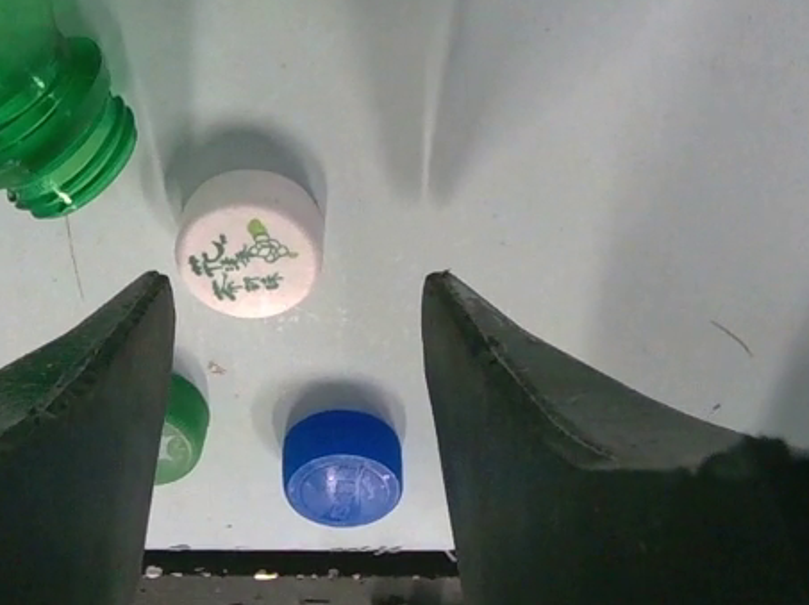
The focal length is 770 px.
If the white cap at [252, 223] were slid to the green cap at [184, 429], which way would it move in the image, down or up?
down

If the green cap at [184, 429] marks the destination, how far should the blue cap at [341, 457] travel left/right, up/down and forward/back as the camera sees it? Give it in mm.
left by 37 mm / up by 7 mm / back by 1 mm

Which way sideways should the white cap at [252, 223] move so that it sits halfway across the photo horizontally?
right

